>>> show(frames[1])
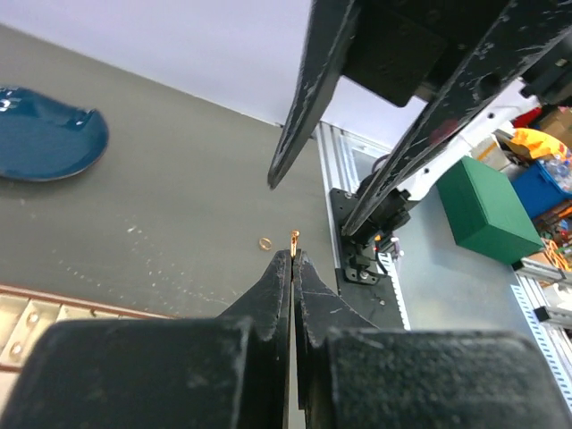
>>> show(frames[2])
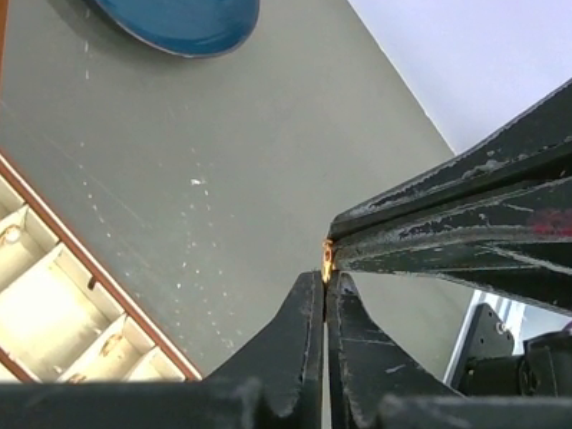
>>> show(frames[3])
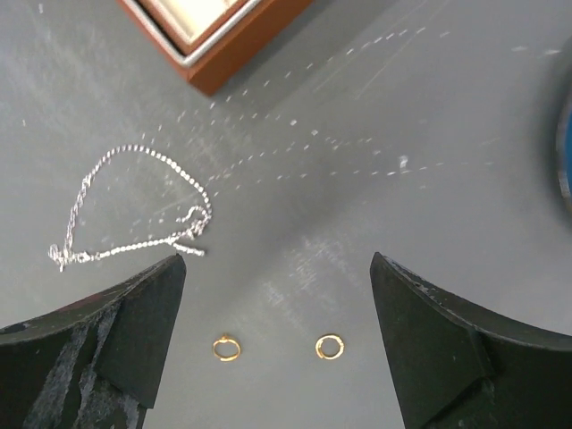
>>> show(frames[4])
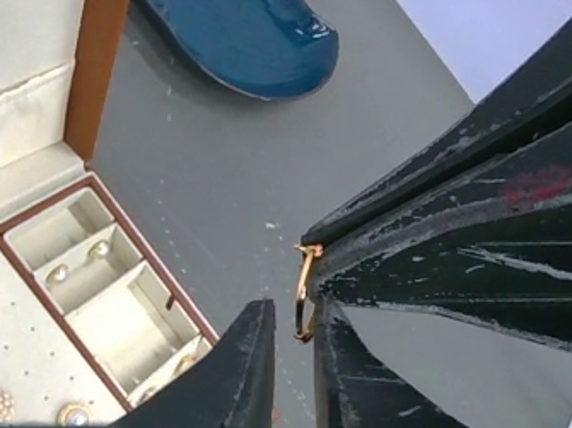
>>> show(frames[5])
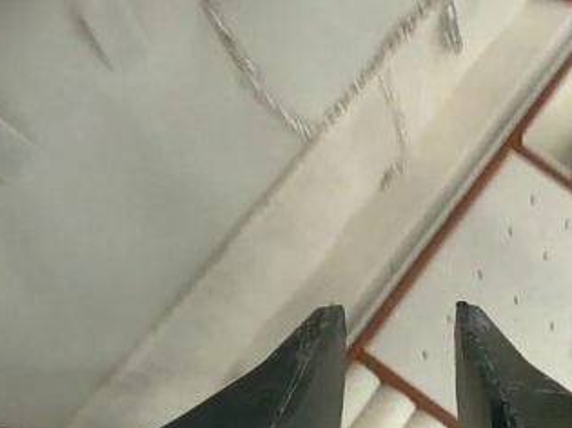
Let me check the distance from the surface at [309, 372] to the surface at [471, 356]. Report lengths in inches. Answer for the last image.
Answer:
1.0 inches
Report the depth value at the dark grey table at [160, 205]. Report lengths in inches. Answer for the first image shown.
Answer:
19.3 inches
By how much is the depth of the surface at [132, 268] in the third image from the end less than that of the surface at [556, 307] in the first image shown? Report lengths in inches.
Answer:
19.3 inches
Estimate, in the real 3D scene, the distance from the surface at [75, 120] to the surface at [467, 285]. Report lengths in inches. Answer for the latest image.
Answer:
5.6 inches
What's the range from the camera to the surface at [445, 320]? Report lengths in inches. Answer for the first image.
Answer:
24.2 inches
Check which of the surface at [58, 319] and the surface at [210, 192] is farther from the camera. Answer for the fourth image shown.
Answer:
the surface at [210, 192]
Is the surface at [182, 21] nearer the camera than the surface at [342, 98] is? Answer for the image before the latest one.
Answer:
yes
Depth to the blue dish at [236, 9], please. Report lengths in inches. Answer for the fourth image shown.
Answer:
21.1 inches
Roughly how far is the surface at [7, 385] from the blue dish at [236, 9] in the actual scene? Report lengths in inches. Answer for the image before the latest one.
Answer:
13.9 inches
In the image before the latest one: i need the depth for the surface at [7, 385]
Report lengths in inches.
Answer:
11.4 inches
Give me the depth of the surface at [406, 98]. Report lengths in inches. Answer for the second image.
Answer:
25.8 inches
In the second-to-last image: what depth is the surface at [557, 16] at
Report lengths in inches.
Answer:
26.9 inches
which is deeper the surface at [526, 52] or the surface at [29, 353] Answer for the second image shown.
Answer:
the surface at [526, 52]
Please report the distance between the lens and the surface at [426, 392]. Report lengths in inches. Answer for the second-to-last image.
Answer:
20.1 inches
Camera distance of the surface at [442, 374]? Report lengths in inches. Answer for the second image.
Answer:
22.0 inches
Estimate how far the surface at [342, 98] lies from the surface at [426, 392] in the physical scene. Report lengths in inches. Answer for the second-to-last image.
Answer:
10.2 inches
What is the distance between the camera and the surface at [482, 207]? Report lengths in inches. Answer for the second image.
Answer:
4.6 inches
